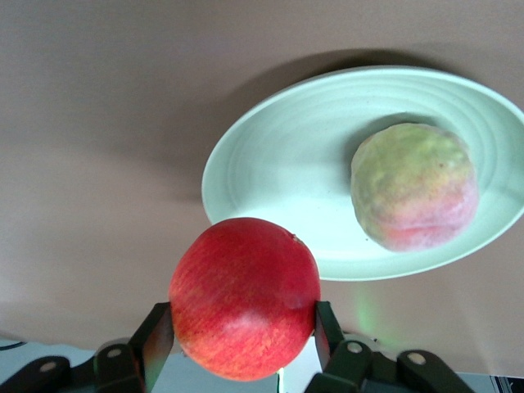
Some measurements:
For the red apple, the width is 7.2 centimeters.
Between the red apple and the green plate, the one lying at greater depth is the green plate.
